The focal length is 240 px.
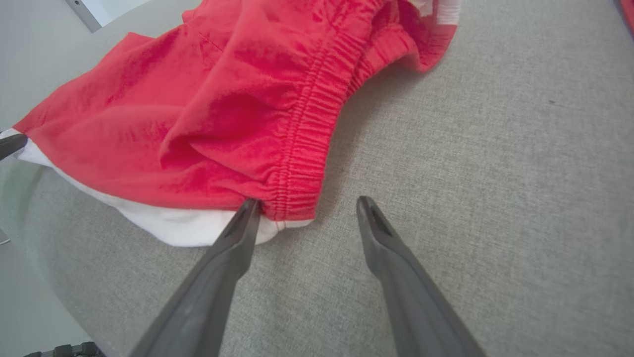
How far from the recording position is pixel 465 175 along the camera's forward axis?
115mm

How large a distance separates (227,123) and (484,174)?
118 millimetres

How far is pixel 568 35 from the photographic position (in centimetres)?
15.0

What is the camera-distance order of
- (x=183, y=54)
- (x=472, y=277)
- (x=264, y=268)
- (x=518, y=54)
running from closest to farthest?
(x=472, y=277) → (x=264, y=268) → (x=518, y=54) → (x=183, y=54)

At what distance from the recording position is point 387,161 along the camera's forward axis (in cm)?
12.6

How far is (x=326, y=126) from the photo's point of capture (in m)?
0.101

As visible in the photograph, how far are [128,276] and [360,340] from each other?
0.131m

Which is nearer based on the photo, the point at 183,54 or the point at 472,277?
the point at 472,277

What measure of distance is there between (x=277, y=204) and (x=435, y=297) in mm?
64

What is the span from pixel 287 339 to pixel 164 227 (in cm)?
8.0

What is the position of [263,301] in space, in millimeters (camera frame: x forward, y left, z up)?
(109, 24, -56)

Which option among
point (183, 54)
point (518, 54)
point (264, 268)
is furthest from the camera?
point (183, 54)

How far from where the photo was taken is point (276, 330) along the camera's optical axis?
0.103 m

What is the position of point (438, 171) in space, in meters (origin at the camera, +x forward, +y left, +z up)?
(0.118, -0.060, 0.003)

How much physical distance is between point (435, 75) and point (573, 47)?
9.1 centimetres

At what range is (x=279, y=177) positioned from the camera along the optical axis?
9.9 cm

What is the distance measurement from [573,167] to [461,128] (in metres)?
0.051

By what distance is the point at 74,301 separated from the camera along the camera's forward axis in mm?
138

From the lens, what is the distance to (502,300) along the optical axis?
0.294 feet

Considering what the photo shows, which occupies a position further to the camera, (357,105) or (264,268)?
(357,105)

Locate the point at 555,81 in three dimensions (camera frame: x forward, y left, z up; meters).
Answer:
(0.131, -0.135, 0.055)

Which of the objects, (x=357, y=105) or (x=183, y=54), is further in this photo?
(x=183, y=54)

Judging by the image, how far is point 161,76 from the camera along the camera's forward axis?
19.4cm
